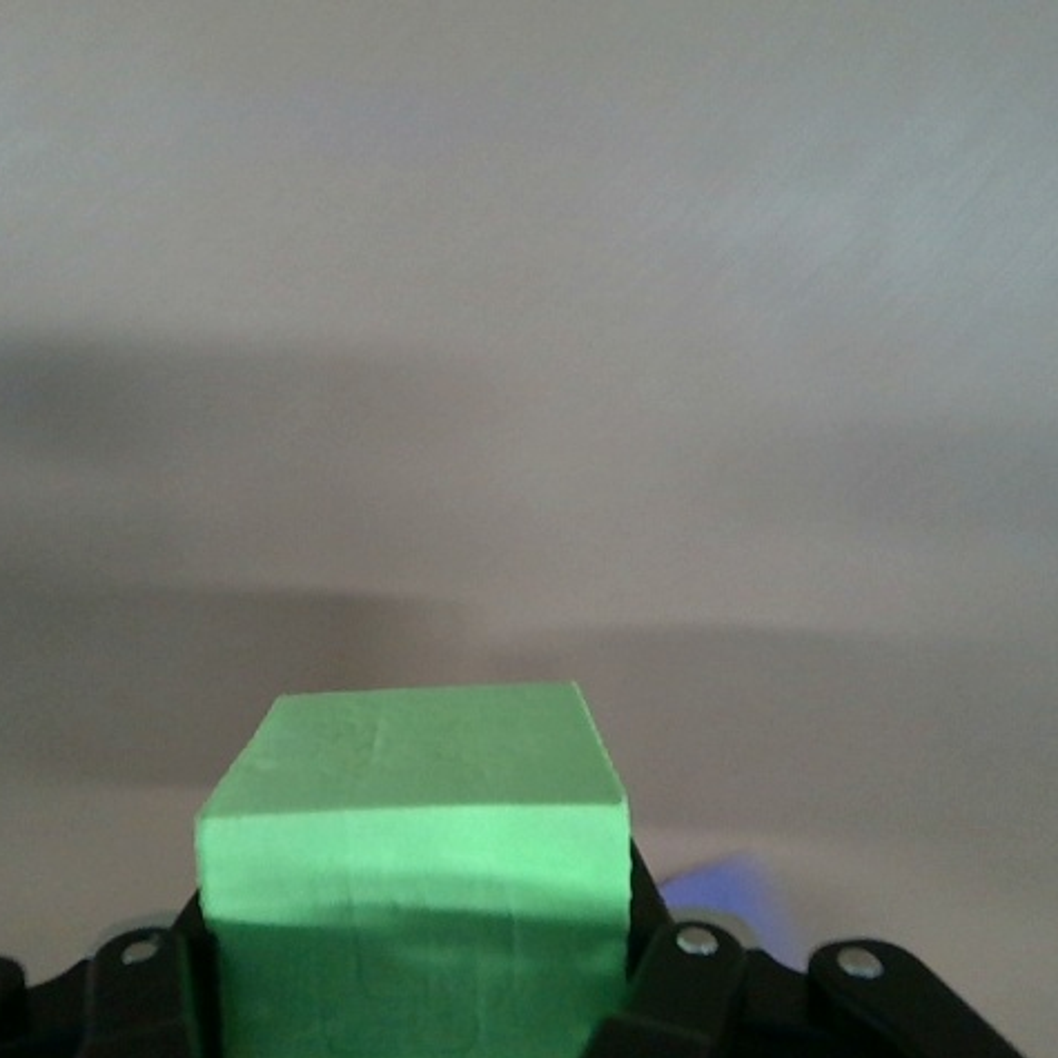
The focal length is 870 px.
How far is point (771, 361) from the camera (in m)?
0.234
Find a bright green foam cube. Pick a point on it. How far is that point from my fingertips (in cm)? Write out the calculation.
Where the fingertips would meet: at (436, 851), depth ≈ 16.4 cm
Bright green foam cube: at (415, 851), depth ≈ 11.0 cm
Ahead = object depth − fingertip depth = 11.0 − 16.4 = -5.4 cm
Right of the fingertips ≈ 0.1 cm
Down from the fingertips ≈ -1.9 cm
Straight-line distance = √(ahead² + right² + down²) = √((-5.4)² + 0.1² + (-1.9)²) = 5.7 cm
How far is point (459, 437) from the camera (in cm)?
24.1
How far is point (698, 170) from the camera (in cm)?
22.2
